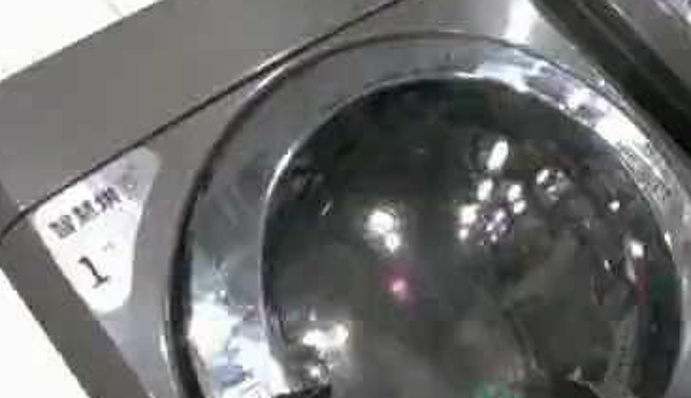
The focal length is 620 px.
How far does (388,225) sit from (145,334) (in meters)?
0.254

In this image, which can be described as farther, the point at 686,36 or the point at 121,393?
the point at 686,36

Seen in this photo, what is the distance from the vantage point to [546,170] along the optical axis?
2.187 ft

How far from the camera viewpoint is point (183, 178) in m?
0.625

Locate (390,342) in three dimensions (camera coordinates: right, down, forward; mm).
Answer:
(46, 141, 604)

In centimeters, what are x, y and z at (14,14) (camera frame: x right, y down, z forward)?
(-76.7, -42.7, 160.6)

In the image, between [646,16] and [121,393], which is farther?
[646,16]

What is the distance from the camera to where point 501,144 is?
67.6cm

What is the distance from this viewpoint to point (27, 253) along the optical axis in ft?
1.981

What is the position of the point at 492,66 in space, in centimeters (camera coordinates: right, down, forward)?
(16.0, -14.2, 67.0)

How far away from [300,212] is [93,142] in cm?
20.7

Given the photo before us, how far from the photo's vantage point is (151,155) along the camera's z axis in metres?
0.633

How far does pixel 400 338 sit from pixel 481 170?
0.672ft

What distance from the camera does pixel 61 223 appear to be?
603 millimetres

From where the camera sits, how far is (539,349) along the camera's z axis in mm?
609

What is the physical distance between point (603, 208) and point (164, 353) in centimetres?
46.1

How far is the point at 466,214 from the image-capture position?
66.3cm

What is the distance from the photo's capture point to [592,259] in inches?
25.09

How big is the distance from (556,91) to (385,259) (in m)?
0.261

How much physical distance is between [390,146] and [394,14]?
0.160 meters
